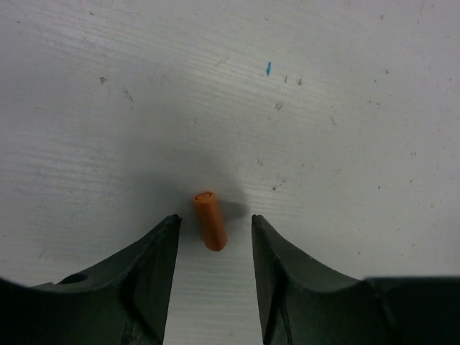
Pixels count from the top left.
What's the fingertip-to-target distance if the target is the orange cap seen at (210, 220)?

Approximately 0.4 centimeters.

